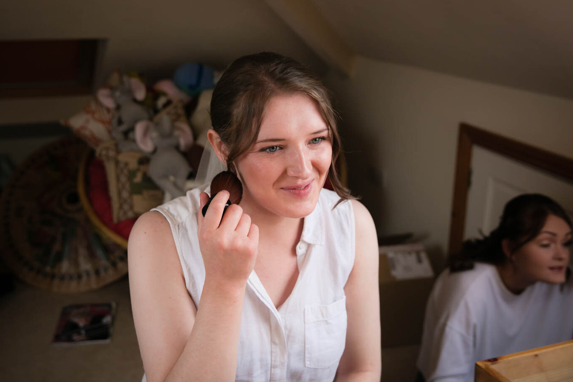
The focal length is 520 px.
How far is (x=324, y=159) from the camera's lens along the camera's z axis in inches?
45.5

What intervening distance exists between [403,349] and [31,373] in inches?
70.2

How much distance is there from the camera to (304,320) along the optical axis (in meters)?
1.27

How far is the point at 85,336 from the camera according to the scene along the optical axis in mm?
2624

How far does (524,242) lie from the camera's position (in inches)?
70.5

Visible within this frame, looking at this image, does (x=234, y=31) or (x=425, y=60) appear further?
(x=234, y=31)

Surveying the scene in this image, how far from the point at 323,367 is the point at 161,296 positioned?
0.45m

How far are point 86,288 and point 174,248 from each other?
82.5 inches

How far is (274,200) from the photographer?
3.78ft

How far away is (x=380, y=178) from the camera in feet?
10.8

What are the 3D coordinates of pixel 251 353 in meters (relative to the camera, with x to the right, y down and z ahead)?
(-0.08, 0.38, 1.23)

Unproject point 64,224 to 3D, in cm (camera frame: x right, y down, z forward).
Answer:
(-141, 21, 326)

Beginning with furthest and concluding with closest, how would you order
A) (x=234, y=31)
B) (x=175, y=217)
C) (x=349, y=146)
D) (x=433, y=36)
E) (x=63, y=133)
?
(x=63, y=133) > (x=234, y=31) > (x=433, y=36) > (x=349, y=146) > (x=175, y=217)

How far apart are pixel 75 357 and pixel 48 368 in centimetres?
13

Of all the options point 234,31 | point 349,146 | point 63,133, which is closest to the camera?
point 349,146

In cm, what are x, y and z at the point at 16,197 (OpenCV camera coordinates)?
(-168, 4, 318)

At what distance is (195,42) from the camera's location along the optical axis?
3.17m

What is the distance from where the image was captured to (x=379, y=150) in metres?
3.26

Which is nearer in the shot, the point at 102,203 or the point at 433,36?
the point at 433,36

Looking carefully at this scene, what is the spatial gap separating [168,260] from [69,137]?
2.63m

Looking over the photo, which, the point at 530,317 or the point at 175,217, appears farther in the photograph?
the point at 530,317

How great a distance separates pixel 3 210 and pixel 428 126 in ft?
8.37

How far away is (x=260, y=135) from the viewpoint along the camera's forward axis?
110cm
